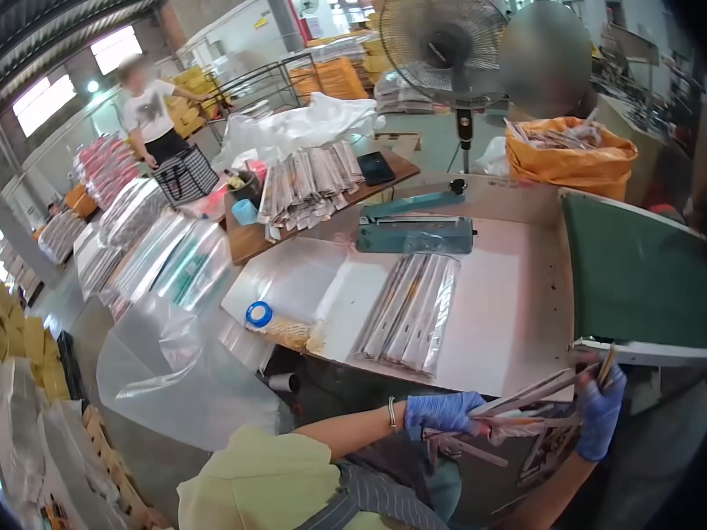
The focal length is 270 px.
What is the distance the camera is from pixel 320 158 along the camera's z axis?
0.808m

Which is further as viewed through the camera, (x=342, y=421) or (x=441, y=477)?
(x=441, y=477)

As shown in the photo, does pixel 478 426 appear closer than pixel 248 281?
Yes

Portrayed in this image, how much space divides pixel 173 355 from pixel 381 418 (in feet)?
1.473

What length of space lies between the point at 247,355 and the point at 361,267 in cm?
47.1

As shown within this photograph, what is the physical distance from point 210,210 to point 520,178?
1.240 m

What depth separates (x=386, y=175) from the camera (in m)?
0.700

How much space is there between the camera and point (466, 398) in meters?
0.328

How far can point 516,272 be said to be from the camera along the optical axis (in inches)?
23.87

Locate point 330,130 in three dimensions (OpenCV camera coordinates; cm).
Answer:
(-13.2, -82.0, 151.7)

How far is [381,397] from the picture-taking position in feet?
3.096

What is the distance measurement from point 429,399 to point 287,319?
1.462 feet

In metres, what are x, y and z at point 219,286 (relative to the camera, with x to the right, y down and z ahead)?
(-0.538, 0.094, 0.998)

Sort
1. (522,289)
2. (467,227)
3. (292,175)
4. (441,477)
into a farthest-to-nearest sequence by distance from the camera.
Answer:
(292,175) → (467,227) → (522,289) → (441,477)

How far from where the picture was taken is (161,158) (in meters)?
1.771

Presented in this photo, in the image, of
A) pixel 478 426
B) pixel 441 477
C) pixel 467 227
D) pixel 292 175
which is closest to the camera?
pixel 478 426

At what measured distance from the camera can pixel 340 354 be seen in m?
0.592

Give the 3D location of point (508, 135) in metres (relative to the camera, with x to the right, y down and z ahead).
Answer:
(0.477, -0.380, 0.656)

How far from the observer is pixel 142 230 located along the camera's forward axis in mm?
1411

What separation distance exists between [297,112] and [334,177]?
138.6 centimetres

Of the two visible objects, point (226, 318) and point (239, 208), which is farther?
point (226, 318)

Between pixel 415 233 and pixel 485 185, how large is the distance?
0.256 m

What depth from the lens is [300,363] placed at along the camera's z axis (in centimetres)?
106.5
